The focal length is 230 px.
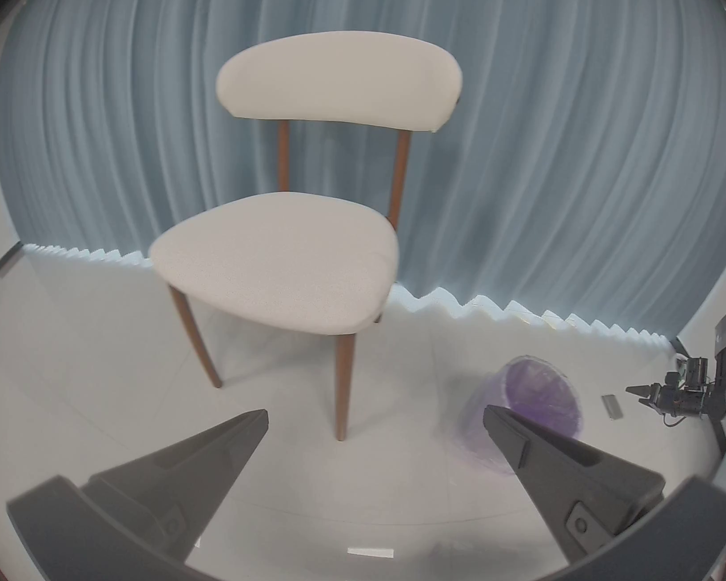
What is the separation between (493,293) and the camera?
3.070ft

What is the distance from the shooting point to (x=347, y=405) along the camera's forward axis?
400 millimetres

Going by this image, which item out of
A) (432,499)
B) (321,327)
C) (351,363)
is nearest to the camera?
(321,327)

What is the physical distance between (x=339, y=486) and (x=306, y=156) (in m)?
0.870

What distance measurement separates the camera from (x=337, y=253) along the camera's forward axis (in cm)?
32.4

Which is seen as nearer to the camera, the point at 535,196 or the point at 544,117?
the point at 544,117

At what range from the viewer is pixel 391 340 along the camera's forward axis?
77.1cm

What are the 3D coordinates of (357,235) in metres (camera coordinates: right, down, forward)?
(-0.009, -0.090, 0.372)

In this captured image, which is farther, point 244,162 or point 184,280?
point 244,162

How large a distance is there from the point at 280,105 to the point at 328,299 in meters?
0.433

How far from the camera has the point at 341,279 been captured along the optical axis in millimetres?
283

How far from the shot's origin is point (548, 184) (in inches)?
24.46

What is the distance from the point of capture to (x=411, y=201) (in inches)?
28.65

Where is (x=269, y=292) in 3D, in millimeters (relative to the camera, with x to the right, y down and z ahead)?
(-107, 2, 254)

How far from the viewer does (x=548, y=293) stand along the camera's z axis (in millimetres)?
849

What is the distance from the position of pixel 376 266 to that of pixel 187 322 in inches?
15.36

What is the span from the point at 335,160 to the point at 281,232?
371 mm

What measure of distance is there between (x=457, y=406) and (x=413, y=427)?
0.516 ft

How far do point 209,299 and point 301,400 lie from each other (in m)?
0.435

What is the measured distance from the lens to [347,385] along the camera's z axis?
35.8 centimetres

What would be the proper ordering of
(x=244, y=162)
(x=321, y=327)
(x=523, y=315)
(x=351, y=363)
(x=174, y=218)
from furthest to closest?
(x=523, y=315), (x=174, y=218), (x=244, y=162), (x=351, y=363), (x=321, y=327)

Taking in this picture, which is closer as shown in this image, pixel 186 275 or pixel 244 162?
pixel 186 275

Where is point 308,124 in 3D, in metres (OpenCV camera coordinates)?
(-0.157, -0.469, 0.563)
